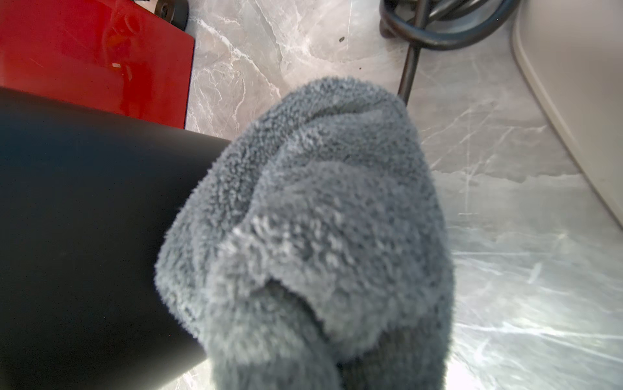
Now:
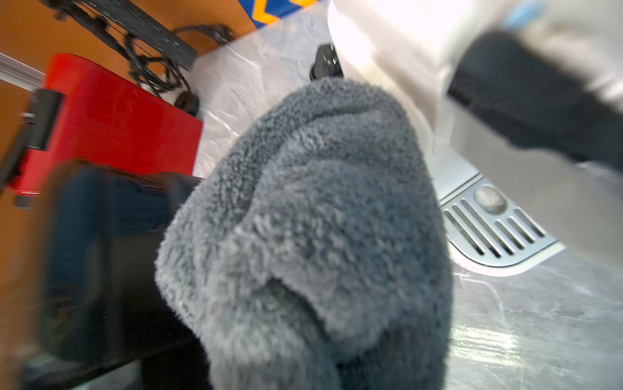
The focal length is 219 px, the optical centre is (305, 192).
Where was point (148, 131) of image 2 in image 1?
[96, 49]
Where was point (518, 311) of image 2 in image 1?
out of view
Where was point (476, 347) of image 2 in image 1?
out of view
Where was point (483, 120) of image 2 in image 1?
out of view
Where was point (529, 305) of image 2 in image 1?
out of view
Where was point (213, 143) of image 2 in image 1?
[207, 72]
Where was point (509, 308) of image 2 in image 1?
out of view
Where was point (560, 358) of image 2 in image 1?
out of view
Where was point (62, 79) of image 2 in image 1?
out of view
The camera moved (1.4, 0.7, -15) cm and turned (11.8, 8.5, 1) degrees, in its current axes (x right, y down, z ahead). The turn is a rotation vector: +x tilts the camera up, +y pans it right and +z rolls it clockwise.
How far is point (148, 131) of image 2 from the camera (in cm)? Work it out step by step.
Same point in image 1: (96, 49)
Lens distortion: small, but non-square pixels can throw off triangulation
Depth ≈ 35.6 cm
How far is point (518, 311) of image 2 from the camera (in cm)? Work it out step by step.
Same point in image 1: out of view, so can't triangulate
Depth ≈ 20.5 cm
